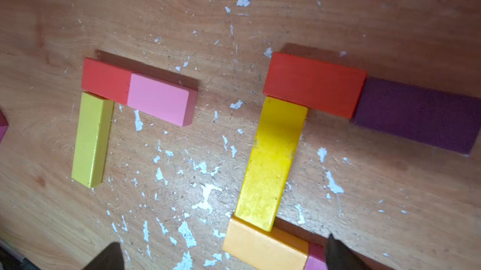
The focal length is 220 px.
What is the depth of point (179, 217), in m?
0.21
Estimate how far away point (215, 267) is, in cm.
20.3
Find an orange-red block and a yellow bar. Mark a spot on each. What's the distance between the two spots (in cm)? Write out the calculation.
Orange-red block: pixel (316, 84), depth ~ 14.6 cm
Yellow bar: pixel (283, 116), depth ~ 15.5 cm
Difference across the image ~ 2.7 cm
Depth difference = 15.5 - 14.6 = 0.9 cm
Distance = sqrt(difference across the image**2 + depth difference**2) = sqrt(2.7**2 + 0.9**2) = 2.8 cm
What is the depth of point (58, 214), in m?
0.28
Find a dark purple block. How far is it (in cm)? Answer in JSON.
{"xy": [434, 117], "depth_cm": 12.6}
